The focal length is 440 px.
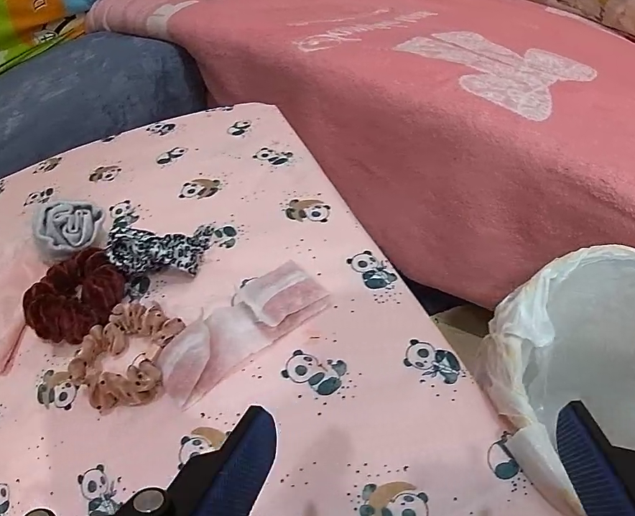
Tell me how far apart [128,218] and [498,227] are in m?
0.354

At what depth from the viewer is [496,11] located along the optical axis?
696 millimetres

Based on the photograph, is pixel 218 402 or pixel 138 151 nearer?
pixel 218 402

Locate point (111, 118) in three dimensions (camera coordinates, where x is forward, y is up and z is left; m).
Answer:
(0.649, 0.228, 0.348)

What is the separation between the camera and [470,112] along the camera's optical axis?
0.402 m

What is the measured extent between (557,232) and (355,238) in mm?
215

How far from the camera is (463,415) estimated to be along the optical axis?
8.79 inches

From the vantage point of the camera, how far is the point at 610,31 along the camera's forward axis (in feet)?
2.294

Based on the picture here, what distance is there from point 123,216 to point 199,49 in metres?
0.418

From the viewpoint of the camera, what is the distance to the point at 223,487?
87mm

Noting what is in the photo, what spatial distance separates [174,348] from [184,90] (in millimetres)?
629

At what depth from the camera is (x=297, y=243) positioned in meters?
0.323

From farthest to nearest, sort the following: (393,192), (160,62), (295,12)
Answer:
(160,62), (295,12), (393,192)

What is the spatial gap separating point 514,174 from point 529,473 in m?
0.289

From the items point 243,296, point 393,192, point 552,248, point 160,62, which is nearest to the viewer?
point 243,296

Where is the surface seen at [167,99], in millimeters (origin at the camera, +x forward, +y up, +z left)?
(720, 277, 277)

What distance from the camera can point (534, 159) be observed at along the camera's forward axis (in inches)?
14.53

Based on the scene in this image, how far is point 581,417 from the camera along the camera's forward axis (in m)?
0.091

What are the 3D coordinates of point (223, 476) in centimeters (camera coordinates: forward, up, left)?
(8.8, -4.7, 2.3)

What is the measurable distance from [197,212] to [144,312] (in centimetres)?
10.9

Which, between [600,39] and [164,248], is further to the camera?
[600,39]

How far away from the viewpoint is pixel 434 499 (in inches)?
7.58
